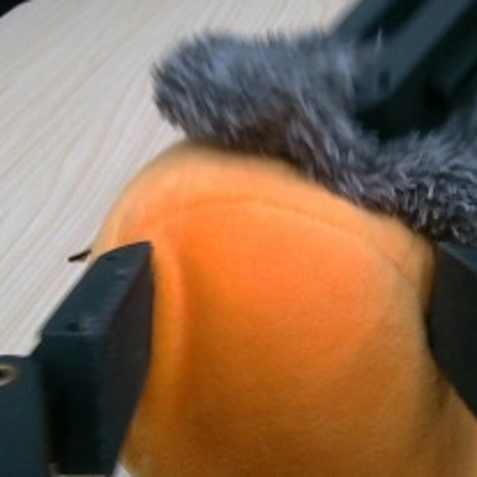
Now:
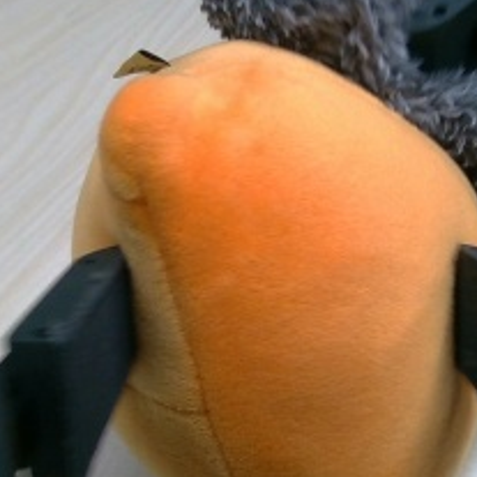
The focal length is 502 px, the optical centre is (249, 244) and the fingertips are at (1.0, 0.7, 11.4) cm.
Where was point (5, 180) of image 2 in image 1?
[47, 233]
